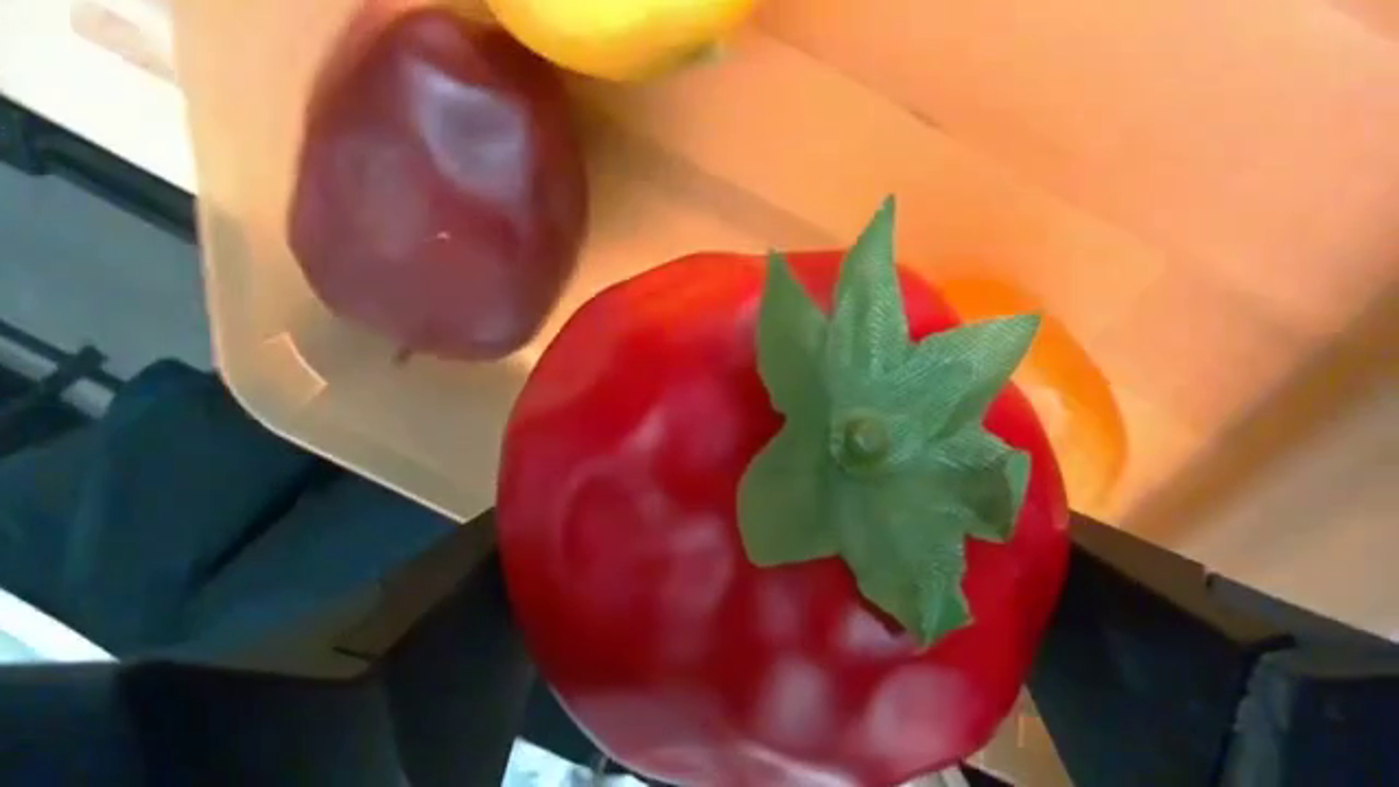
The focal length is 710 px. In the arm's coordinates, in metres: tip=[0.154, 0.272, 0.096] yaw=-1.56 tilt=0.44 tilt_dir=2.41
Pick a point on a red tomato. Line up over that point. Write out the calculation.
Red tomato: at (722, 545)
Where the gripper would land: (870, 237)
Offset right in the picture ≈ -0.001 m
Offset up in the picture ≈ 0.029 m (measured parallel to the ground, though from here the point appears below the landing spot)
Picture right, in the arm's axes = (cos(yaw), sin(yaw)) = (cos(-1.56), sin(-1.56)) = (0.011, -1.000)
Picture up, in the arm's axes = (-sin(yaw), cos(yaw)) = (1.000, 0.011)
Move = offset right × picture right + offset up × picture up = -0.001 × (0.011, -1.000) + 0.029 × (1.000, 0.011) = (0.029, 0.001) m
Goal = tip + move = (0.154, 0.272) + (0.029, 0.001) = (0.183, 0.273) m
Distance to move = √(0.029² + 0.001²) = 0.029 m
Already lined up (within 0.02 m)? 0.029 ≥ 0.02, so no
